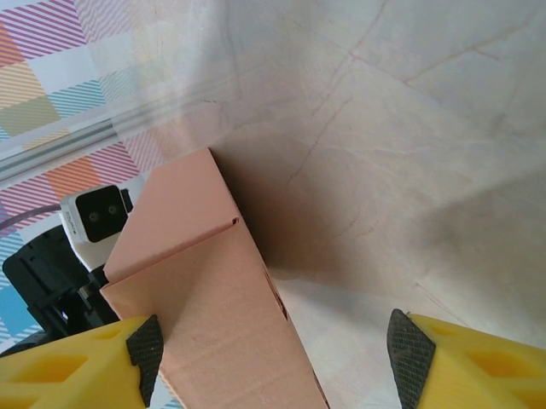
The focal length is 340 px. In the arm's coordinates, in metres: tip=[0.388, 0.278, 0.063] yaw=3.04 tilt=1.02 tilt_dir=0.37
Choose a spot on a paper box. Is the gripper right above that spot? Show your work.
Paper box: pixel (213, 315)
Spot straight below the gripper: (397, 244)
Gap right in the picture ≈ -0.014 m
Gap up in the picture ≈ -0.001 m
Picture right, in the arm's axes = (cos(yaw), sin(yaw)) = (cos(3.04), sin(3.04)) = (-0.995, 0.101)
Picture up, in the arm's axes = (-sin(yaw), cos(yaw)) = (-0.101, -0.995)
Move = gap right × picture right + gap up × picture up = -0.014 × (-0.995, 0.101) + (-0.001) × (-0.101, -0.995) = (0.014, 0.000) m
Target = tip + move = (0.388, 0.278) + (0.014, 0.000) = (0.402, 0.278) m
Distance to move = √(0.014² + 0.000²) = 0.014 m
Lined up (within 0.02 m)? 0.014 < 0.02, so yes
